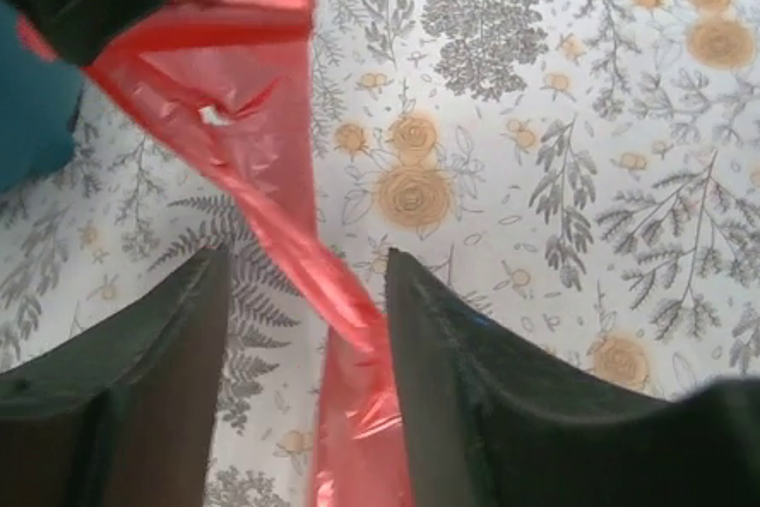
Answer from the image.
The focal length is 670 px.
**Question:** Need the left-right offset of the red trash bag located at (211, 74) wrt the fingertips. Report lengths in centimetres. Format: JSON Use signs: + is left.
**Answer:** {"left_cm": 4.3}

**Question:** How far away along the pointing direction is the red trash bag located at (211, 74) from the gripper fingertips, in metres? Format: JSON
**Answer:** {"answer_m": 0.138}

